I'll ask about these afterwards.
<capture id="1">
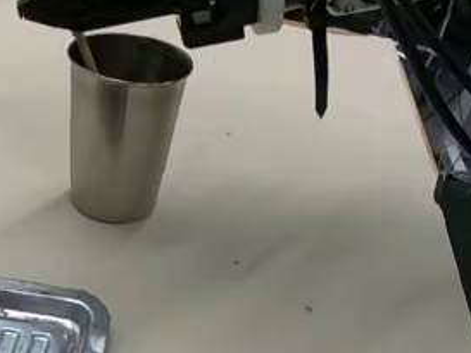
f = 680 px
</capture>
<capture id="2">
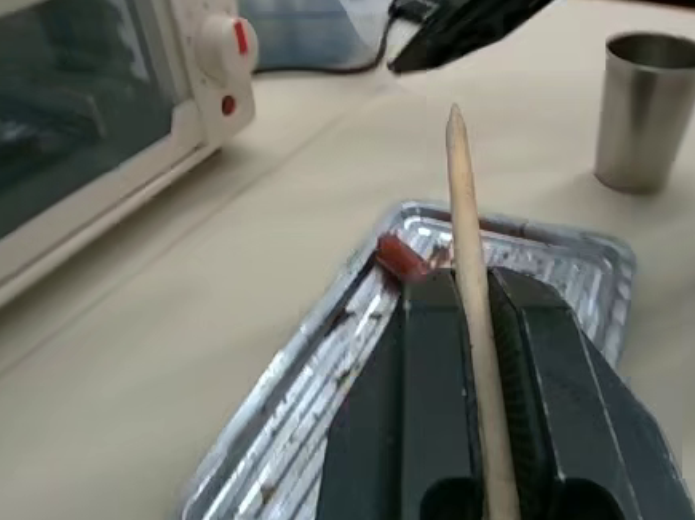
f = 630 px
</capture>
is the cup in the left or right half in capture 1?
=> left
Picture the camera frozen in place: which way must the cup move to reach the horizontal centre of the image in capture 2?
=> left
